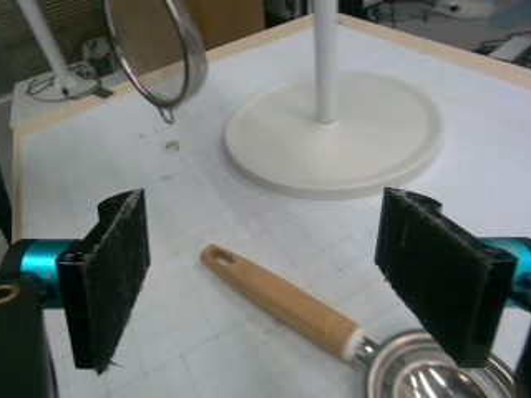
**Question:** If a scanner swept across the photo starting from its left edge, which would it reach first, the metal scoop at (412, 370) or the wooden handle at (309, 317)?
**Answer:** the wooden handle

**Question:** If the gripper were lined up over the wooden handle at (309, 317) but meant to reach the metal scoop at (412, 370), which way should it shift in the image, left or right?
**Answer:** right

